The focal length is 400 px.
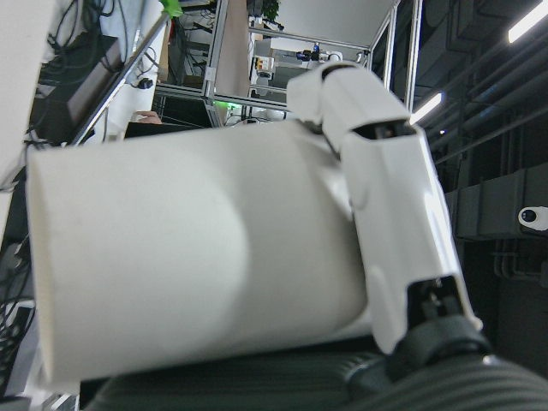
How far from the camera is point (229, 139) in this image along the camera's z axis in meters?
0.100

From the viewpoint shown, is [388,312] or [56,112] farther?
[56,112]

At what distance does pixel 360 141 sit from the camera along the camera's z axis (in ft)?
0.278

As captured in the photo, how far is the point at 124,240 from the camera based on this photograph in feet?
0.276

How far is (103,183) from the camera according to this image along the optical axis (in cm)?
9.0

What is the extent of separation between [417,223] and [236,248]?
3.8cm

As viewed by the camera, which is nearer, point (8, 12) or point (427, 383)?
point (427, 383)

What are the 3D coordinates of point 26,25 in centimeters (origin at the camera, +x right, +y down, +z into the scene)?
(-27.7, -20.4, 44.0)

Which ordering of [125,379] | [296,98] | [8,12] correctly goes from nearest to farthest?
[125,379] < [296,98] < [8,12]

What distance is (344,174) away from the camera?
90 mm

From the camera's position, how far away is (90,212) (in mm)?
86

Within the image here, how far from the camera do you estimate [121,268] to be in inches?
3.27

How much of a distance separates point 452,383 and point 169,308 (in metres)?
0.056

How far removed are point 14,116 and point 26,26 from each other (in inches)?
3.98

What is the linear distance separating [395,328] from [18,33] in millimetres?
510

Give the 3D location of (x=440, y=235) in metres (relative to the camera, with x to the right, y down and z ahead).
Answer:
(0.032, 0.005, 0.078)

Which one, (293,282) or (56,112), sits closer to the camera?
(293,282)

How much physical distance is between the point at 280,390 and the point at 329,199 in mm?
43

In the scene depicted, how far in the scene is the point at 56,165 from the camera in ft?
0.301

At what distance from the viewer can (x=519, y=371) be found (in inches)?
2.53

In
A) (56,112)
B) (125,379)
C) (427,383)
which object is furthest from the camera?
(56,112)

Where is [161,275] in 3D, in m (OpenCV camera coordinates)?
(-0.024, 0.014, 0.084)
